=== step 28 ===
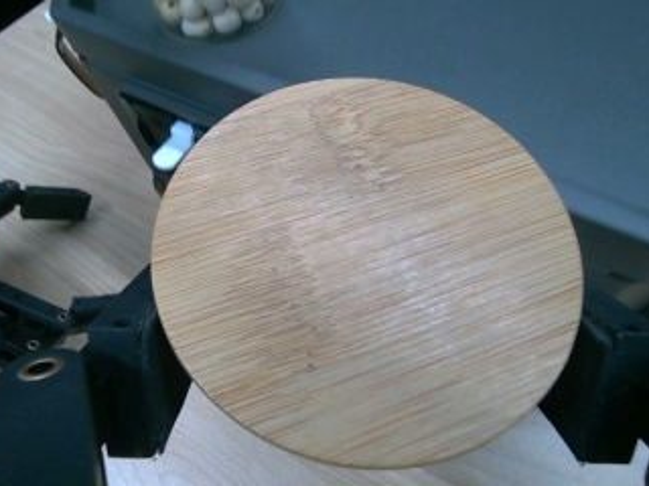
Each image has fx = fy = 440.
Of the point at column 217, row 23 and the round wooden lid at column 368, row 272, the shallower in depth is the round wooden lid at column 368, row 272.
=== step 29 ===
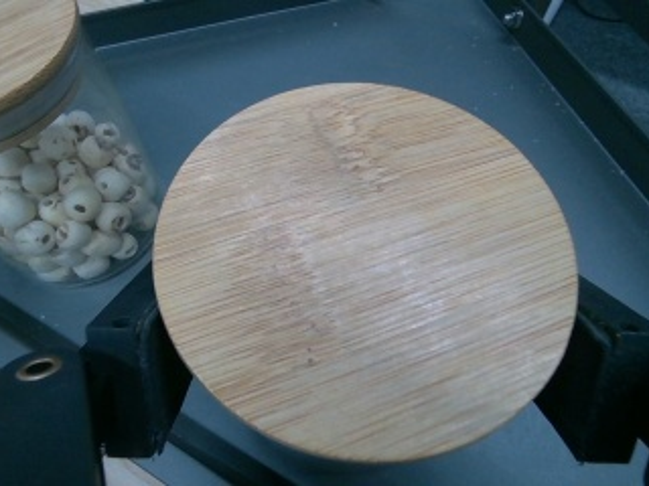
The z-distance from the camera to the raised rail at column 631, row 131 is 0.187 meters.
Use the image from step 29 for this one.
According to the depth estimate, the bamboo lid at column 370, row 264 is 0.060 meters from the camera.
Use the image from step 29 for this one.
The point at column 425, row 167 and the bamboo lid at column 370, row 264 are 0.018 meters apart.
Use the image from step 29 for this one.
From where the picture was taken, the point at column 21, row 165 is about 0.112 meters away.
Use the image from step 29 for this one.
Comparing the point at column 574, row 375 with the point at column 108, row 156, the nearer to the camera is the point at column 574, row 375.
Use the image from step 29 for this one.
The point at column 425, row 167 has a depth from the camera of 0.067 meters.
